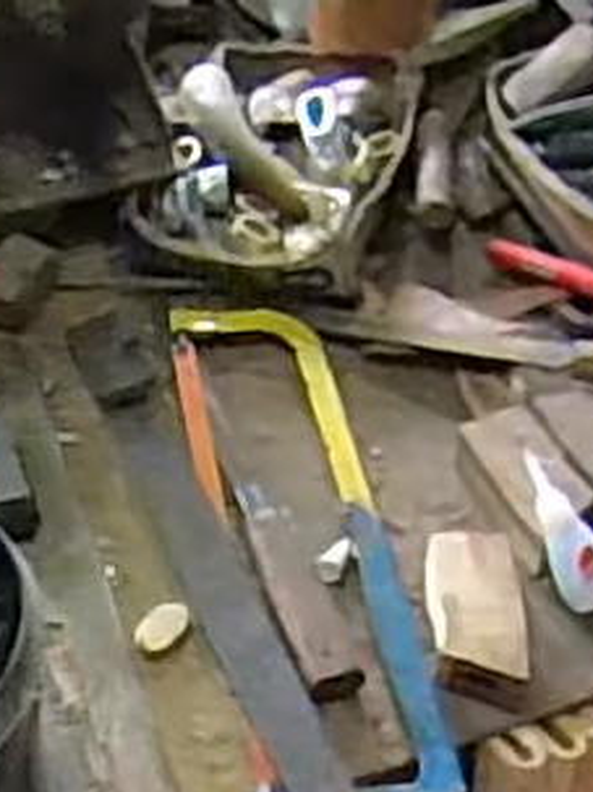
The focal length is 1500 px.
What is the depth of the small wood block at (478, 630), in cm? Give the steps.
Edge pixels: (464, 530), (491, 704)
Physical size ≈ 8.9 cm
Size in the image = √((491 - 464)² + (704 - 530)²) = 176 px
Depth = focal length × physical size / size in the image = 1500 × 8.9 / 176 = 75.9 cm
